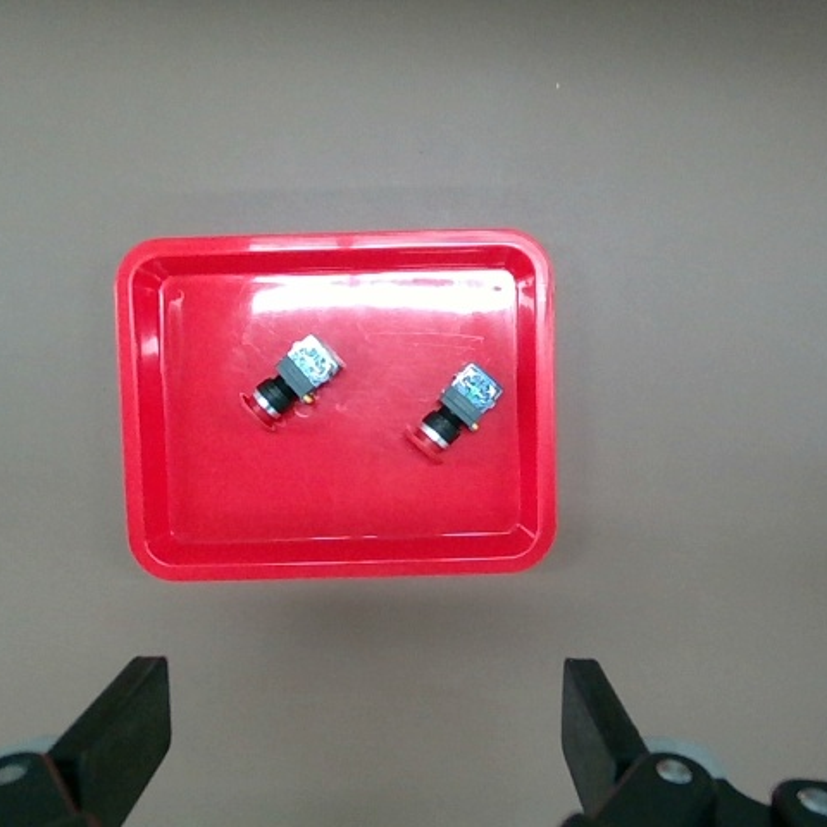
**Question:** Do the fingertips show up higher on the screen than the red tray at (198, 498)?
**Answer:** no

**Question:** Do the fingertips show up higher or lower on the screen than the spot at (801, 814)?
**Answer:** higher

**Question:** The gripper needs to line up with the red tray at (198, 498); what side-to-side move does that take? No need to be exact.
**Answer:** left 6 in

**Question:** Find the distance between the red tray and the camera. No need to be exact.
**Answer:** 21 in

